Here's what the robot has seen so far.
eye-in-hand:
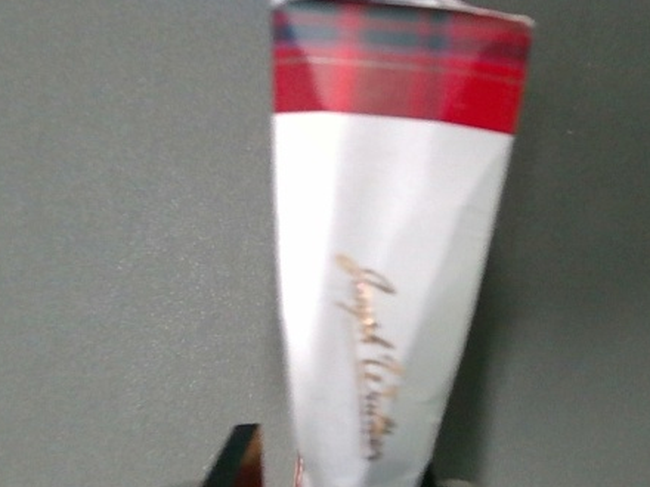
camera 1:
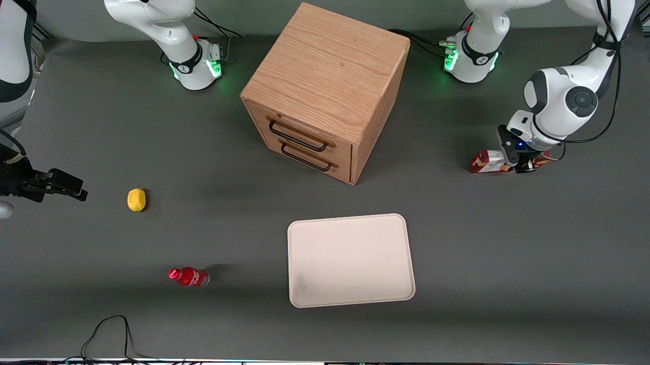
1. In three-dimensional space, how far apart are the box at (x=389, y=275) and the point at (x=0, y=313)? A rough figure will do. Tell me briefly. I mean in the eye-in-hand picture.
roughly 159 mm
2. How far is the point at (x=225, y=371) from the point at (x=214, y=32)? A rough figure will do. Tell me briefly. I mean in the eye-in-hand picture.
Around 113 mm.
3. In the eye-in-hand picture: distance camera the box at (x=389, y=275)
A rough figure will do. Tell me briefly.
Roughly 106 mm from the viewpoint.
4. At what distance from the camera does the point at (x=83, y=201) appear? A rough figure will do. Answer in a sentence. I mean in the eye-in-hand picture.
Its depth is about 197 mm.
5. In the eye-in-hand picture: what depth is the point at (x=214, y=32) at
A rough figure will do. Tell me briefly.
Looks like 186 mm.
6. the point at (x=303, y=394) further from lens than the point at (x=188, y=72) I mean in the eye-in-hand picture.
No.
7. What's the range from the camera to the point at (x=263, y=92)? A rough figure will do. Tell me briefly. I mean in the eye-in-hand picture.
About 188 mm from the camera.
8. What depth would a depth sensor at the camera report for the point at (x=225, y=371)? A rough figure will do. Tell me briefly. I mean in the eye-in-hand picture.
201 mm or so.
